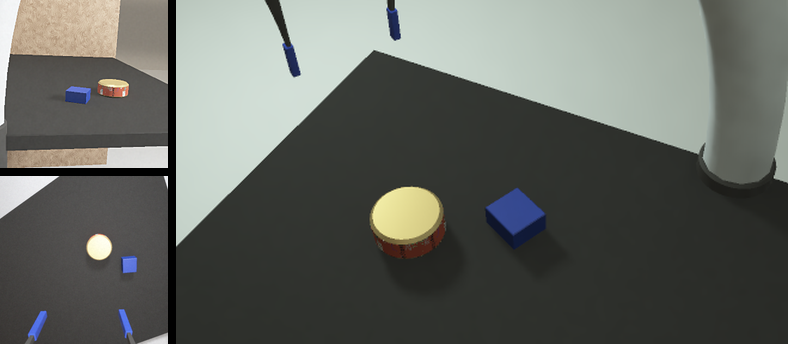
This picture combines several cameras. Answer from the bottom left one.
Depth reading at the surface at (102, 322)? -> 510 millimeters
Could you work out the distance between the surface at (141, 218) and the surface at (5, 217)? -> 448 millimeters
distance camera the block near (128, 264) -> 377 millimeters
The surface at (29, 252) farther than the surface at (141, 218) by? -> 80 millimeters
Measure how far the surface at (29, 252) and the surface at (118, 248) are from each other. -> 321 millimeters
